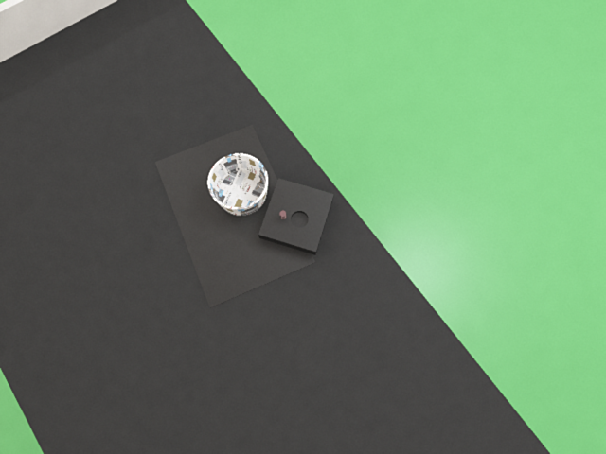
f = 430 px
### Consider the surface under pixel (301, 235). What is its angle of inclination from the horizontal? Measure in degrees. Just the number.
0

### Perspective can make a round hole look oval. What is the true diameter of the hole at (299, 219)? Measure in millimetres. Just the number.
37

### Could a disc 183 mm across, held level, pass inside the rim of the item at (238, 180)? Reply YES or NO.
NO

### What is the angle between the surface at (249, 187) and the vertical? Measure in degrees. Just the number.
90

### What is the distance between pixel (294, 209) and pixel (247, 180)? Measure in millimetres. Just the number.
135

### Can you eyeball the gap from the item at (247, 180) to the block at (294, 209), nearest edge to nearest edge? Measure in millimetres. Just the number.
13

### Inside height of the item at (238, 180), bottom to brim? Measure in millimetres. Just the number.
62

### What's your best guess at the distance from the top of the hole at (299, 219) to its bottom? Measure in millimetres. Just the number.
10

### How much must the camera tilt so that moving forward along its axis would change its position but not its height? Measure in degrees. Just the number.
73

